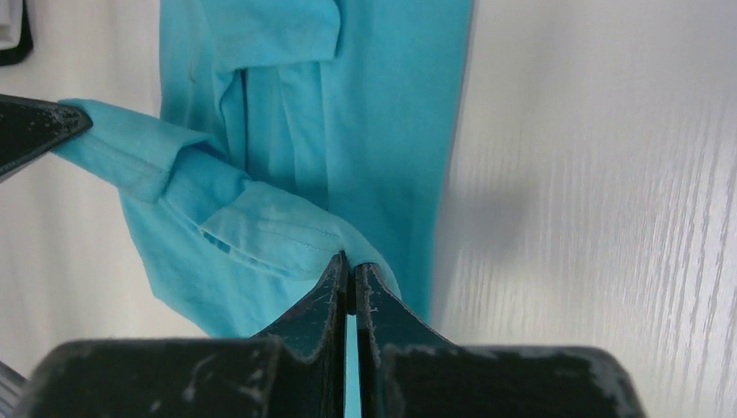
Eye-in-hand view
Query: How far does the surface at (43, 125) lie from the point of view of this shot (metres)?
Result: Depth: 0.205 metres.
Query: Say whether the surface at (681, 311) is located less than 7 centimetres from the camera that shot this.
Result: No.
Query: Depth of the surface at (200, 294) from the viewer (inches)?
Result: I'd say 10.1 inches.
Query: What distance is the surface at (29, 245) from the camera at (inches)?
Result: About 17.5 inches.
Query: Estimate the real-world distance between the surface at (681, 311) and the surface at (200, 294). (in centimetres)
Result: ~25.3 centimetres
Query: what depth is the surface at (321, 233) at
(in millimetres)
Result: That's 168 millimetres.
